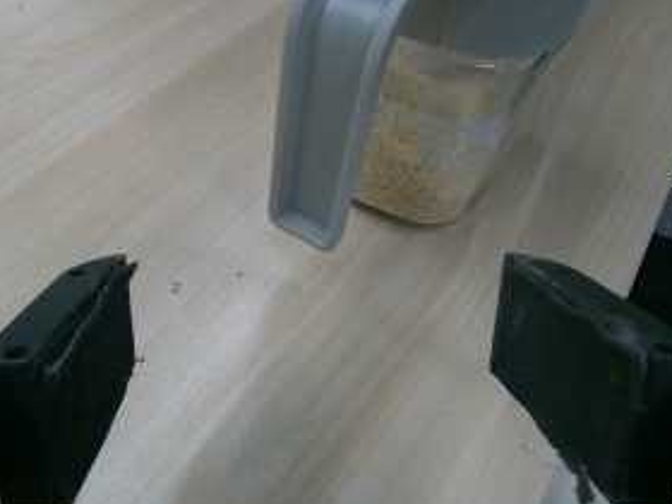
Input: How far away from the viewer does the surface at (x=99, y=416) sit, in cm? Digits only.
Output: 7.8
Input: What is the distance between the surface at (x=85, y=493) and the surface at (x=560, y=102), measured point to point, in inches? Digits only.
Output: 9.2
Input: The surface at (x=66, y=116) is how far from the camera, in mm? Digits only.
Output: 200
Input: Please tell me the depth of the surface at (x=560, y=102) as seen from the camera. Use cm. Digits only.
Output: 23.9
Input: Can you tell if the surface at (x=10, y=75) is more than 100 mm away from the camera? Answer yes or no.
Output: Yes
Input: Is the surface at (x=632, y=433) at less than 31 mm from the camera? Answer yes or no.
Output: No
